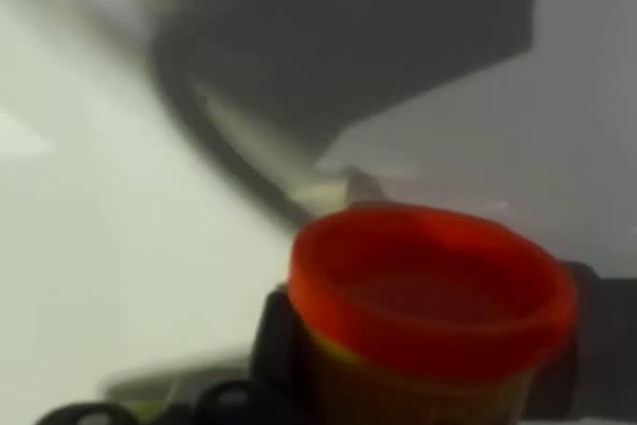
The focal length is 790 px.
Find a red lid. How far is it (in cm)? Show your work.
Pixel: (431, 296)
Endpoints: (290, 263), (571, 324)
Apparent size = sqrt((571 - 290)^2 + (324 - 263)^2) = 288 px
True size ≈ 5.0 cm
Distance = focal length * true size / apparent size = 790 * 5.0 / 288 = 13.7 cm
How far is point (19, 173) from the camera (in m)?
0.179
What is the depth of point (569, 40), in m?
0.154
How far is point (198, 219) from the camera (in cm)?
17.5
